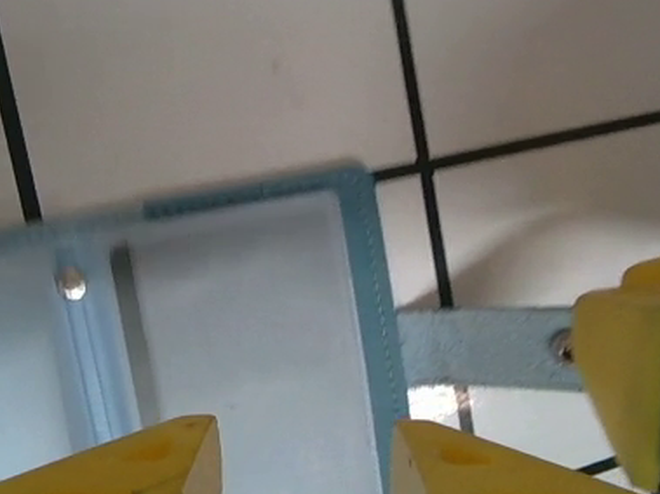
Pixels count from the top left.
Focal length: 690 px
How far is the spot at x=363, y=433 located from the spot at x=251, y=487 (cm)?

Roughly 3.2 cm

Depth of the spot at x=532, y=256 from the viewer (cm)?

Roughly 19.9 cm

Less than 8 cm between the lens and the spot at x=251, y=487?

No

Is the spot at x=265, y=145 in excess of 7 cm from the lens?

Yes

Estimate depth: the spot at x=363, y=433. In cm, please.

Roughly 18.6 cm

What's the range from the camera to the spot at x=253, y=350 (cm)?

Roughly 17.6 cm

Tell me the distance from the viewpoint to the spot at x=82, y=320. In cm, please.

Roughly 16.5 cm

